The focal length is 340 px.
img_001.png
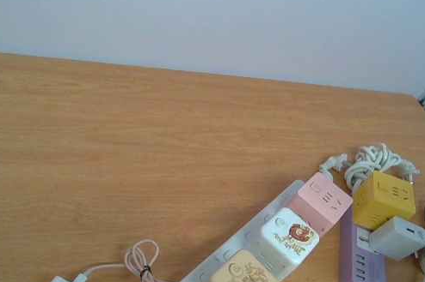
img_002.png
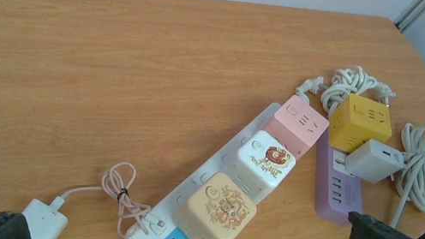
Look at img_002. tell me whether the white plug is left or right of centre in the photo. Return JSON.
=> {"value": "right"}
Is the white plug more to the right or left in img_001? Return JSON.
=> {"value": "right"}
